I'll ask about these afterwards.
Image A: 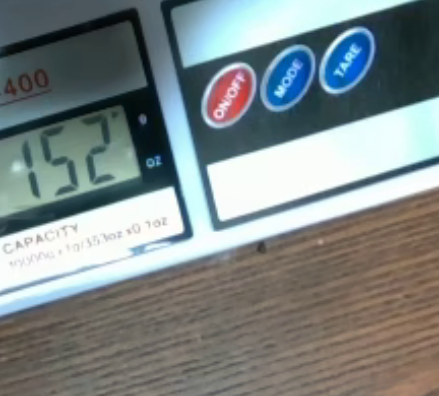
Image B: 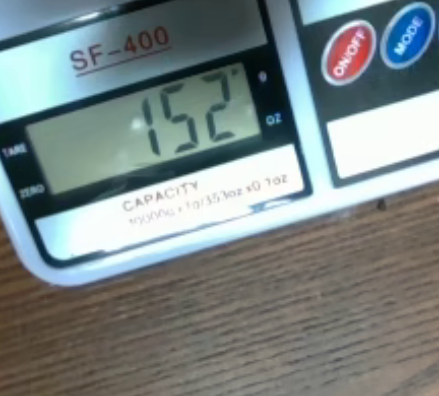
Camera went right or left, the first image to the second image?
Left.

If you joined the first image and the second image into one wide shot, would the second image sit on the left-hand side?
Yes.

